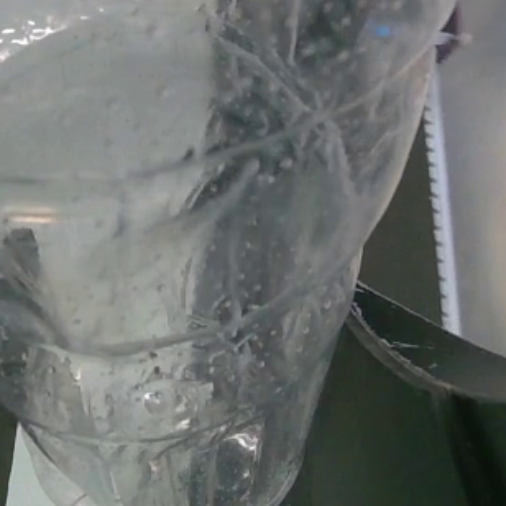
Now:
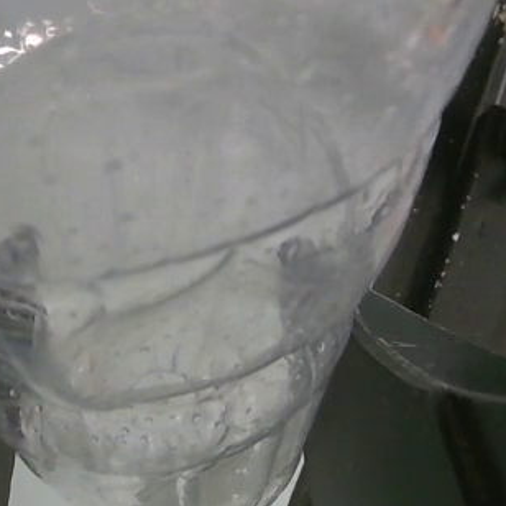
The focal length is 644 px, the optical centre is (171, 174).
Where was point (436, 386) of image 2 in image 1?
on the gripper
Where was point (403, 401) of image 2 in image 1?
on the gripper
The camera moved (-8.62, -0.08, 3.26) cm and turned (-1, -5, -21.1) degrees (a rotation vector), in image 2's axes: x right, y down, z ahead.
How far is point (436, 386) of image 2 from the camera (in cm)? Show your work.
Match in image 1: it moves with the camera, so can't triangulate
Depth ≈ 6.6 cm
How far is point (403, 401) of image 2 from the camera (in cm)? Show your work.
Match in image 1: it moves with the camera, so can't triangulate
Depth ≈ 7.3 cm
